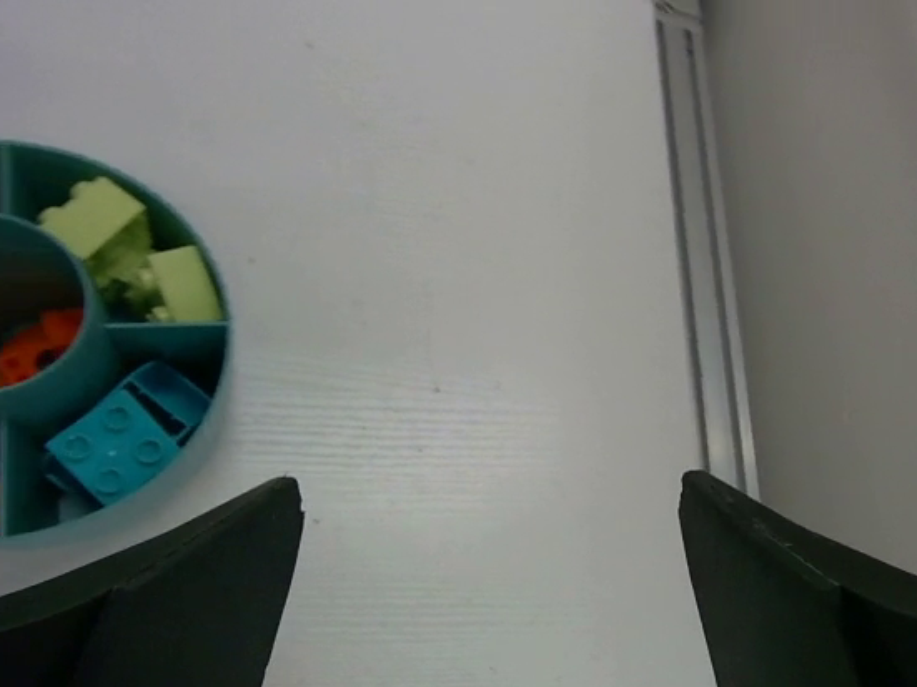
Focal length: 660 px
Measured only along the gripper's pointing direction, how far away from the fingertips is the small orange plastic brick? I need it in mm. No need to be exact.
118mm
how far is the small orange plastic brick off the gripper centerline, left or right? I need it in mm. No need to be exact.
195mm to the left
